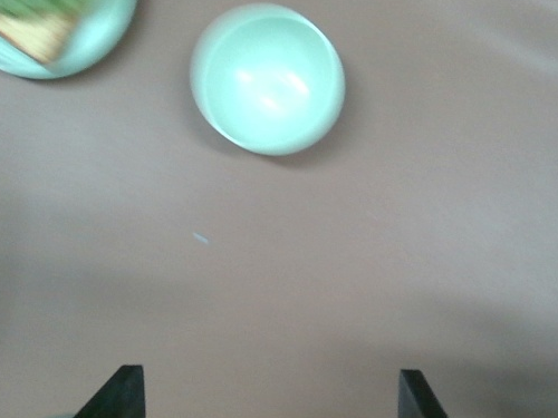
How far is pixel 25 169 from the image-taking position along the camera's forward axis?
0.472m

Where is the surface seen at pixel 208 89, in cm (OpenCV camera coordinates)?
(-6.8, -11.4, 42.5)

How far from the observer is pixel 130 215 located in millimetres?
466

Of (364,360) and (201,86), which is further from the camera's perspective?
(364,360)

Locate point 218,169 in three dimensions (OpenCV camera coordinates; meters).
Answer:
(-0.064, -0.041, 0.463)

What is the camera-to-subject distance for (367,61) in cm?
45.8

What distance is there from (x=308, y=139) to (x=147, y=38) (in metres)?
0.209

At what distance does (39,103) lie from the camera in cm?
47.3

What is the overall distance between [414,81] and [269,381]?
35.4cm

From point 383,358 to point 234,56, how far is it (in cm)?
34.9

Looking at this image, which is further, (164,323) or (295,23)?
(164,323)

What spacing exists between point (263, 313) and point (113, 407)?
13.19 inches

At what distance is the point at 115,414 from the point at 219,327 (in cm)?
33.6

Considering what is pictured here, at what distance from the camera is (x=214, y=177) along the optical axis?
18.23 inches

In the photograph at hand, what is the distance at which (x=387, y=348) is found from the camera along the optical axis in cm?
45.0

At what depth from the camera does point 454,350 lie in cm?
44.7

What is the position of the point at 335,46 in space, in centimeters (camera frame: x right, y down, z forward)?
(6.0, -17.1, 46.0)

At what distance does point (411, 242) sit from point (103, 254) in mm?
328

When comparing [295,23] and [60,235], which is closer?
[295,23]

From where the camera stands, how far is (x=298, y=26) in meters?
0.421

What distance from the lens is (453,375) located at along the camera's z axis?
17.57 inches
